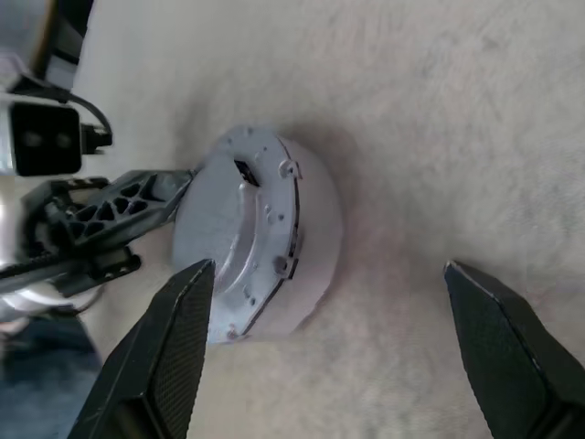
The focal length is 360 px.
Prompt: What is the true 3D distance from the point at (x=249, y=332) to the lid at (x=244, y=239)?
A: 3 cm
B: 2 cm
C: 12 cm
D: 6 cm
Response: A

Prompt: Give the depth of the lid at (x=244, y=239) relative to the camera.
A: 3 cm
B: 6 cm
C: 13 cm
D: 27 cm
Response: C

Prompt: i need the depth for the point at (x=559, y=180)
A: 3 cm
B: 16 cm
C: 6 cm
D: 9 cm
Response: D

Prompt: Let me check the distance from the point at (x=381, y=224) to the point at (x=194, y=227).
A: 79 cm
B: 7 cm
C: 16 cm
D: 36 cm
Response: B

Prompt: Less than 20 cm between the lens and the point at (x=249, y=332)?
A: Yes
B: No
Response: A

